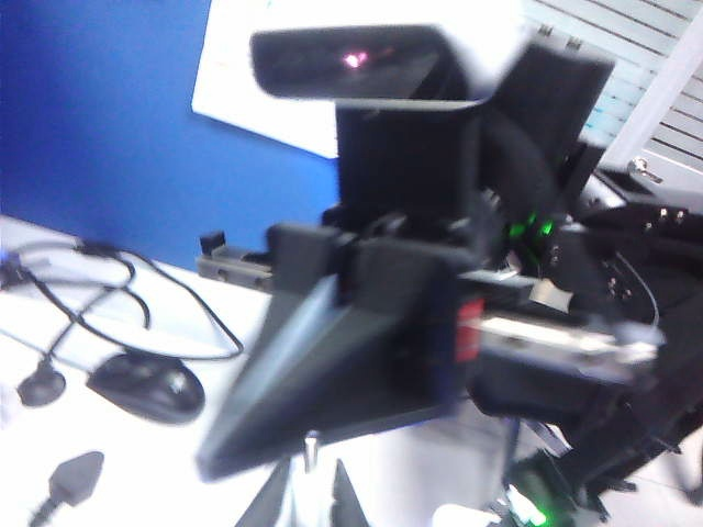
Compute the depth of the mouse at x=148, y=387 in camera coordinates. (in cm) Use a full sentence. The distance from the camera to the mouse at x=148, y=387 is 45.4 centimetres.
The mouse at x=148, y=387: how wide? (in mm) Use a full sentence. The mouse at x=148, y=387 is roughly 59 millimetres across.
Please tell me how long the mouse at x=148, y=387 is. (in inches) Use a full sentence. From one end to the other, the mouse at x=148, y=387 is roughly 4.0 inches.
